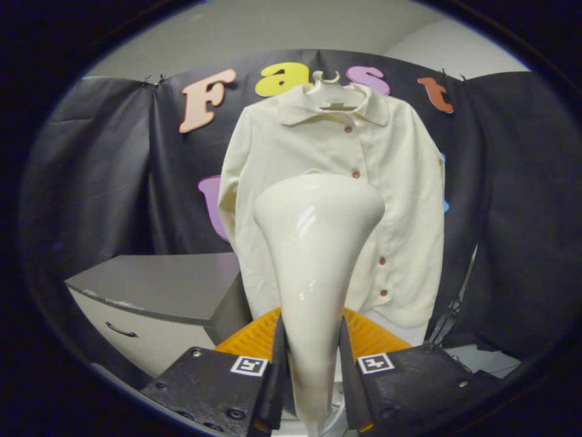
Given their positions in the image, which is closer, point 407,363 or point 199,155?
point 407,363

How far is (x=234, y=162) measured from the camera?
319mm

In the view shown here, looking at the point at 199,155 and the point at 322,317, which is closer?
the point at 322,317

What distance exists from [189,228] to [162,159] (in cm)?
33.1

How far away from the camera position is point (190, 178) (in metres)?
0.640

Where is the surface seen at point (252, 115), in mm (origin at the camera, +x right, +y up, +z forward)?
(-78, 220, 322)

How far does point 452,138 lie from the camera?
0.635 meters

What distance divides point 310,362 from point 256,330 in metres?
0.041

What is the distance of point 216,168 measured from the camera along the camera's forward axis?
2.101ft

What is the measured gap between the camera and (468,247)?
620 millimetres

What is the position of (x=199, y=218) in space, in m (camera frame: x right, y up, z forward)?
(-0.327, 0.002, 0.654)

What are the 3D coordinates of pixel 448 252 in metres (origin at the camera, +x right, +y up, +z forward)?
(0.672, -0.164, 0.643)

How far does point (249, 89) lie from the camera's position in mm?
603

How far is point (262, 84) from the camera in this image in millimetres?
608

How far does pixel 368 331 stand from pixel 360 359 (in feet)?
0.125

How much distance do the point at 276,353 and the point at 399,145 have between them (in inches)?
16.37

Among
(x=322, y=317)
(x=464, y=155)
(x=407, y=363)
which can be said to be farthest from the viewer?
(x=464, y=155)

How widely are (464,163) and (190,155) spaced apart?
3.752ft

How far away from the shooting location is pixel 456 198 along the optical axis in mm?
623

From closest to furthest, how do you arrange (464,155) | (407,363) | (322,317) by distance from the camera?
(407,363), (322,317), (464,155)

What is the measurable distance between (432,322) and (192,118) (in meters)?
1.576

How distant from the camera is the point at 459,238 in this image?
62.4 cm

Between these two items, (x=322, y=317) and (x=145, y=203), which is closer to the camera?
(x=322, y=317)
